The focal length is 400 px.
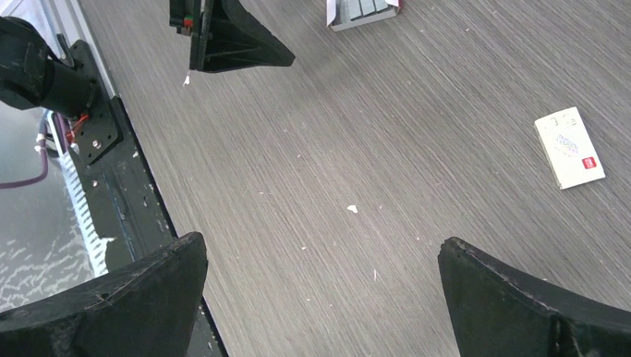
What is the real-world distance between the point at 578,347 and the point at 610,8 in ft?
1.197

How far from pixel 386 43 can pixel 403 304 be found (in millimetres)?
252

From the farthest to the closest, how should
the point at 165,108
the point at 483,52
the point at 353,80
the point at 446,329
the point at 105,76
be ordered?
the point at 105,76, the point at 165,108, the point at 353,80, the point at 483,52, the point at 446,329

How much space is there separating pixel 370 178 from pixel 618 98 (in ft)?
0.685

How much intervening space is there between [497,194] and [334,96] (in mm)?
186

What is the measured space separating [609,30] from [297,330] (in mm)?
373

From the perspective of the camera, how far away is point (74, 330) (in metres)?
0.073

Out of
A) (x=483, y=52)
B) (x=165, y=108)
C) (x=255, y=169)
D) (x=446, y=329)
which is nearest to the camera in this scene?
(x=446, y=329)

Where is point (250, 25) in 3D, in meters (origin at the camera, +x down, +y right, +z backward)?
(-0.112, -0.047, -0.301)

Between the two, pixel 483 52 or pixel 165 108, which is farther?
pixel 165 108

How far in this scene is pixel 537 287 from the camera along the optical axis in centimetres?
9.1

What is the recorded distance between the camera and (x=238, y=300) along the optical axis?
16.15 inches

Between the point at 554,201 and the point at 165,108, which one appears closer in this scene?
the point at 554,201

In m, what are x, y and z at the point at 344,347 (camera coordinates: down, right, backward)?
(0.153, 0.026, -0.353)

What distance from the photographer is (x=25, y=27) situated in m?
0.479

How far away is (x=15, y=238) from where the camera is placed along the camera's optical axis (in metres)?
0.585

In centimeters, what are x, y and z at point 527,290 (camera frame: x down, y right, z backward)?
(2.6, 4.9, -8.9)

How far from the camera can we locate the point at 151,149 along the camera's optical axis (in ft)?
1.679

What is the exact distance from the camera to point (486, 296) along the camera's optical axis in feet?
0.338

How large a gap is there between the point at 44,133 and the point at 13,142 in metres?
0.081

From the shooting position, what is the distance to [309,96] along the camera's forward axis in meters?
0.428

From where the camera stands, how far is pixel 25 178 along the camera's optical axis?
609 mm

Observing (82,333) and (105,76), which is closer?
(82,333)
